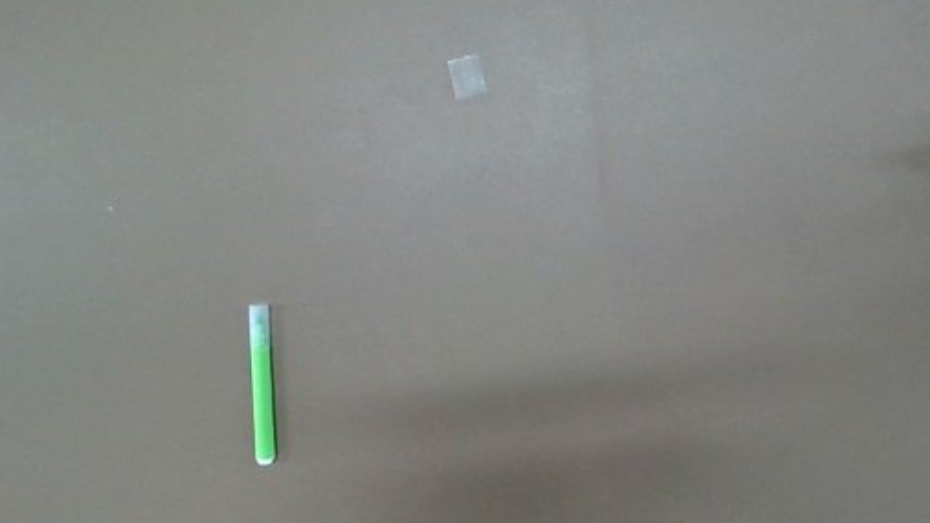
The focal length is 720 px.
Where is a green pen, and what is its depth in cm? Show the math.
Location: (257, 313)
Opposite edges: (258, 303), (266, 464)
Apparent size = sqrt((266 - 258)**2 + (464 - 303)**2) = 161 px
Physical size ~ 13.3 cm
Distance = focal length * physical size / apparent size = 720 * 13.3 / 161 = 59.5 cm
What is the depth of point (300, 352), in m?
0.579
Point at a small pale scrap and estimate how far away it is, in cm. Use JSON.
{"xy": [466, 78], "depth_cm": 54.3}
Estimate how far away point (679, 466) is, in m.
0.578
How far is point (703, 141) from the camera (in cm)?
54.1
